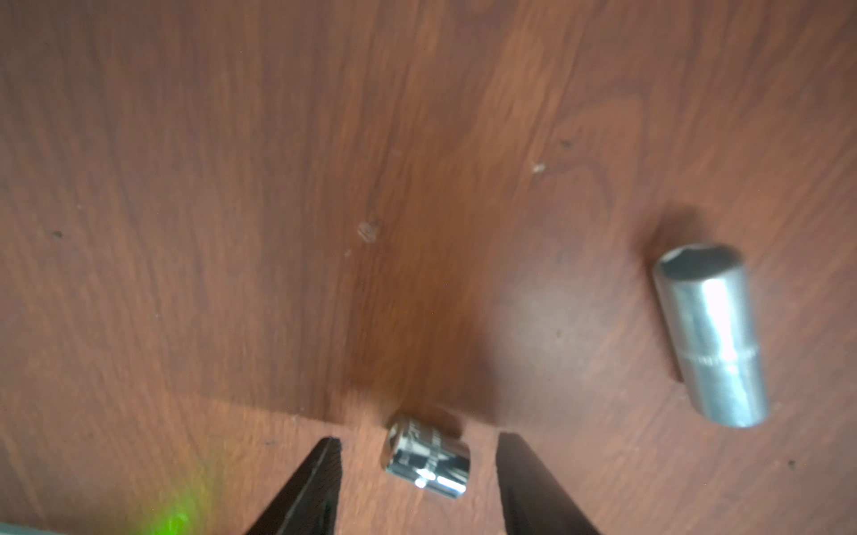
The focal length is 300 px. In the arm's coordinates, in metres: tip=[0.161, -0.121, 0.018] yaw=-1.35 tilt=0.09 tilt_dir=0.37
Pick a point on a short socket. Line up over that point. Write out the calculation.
Short socket: at (427, 459)
Spot straight below the gripper: (423, 439)
Offset right in the picture ≈ 0.002 m
Offset up in the picture ≈ -0.006 m
Picture right, in the arm's axes = (cos(yaw), sin(yaw)) = (cos(-1.35), sin(-1.35)) = (0.219, -0.976)
Picture up, in the arm's axes = (-sin(yaw), cos(yaw)) = (0.976, 0.219)
Move = offset right * picture right + offset up * picture up = 0.002 * (0.219, -0.976) + (-0.006) * (0.976, 0.219) = (-0.005, -0.003) m
Goal = tip + move = (0.161, -0.121) + (-0.005, -0.003) = (0.156, -0.124) m
Length of the move = sqrt((-0.005)^2 + (-0.003)^2) = 0.006 m
Lined up before moving (within 0.02 m)? 0.006 < 0.02, so yes
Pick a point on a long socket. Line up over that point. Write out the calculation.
Long socket: at (710, 333)
Spot straight below the gripper: (423, 439)
Offset right in the picture ≈ 0.072 m
Offset up in the picture ≈ 0.041 m
Picture right, in the arm's axes = (cos(yaw), sin(yaw)) = (cos(-1.35), sin(-1.35)) = (0.219, -0.976)
Picture up, in the arm's axes = (-sin(yaw), cos(yaw)) = (0.976, 0.219)
Move = offset right * picture right + offset up * picture up = 0.072 * (0.219, -0.976) + 0.041 * (0.976, 0.219) = (0.056, -0.061) m
Goal = tip + move = (0.161, -0.121) + (0.056, -0.061) = (0.217, -0.182) m
Length of the move = sqrt(0.056^2 + (-0.061)^2) = 0.083 m
Lined up before moving (within 0.02 m)? 0.083 >= 0.02, so no
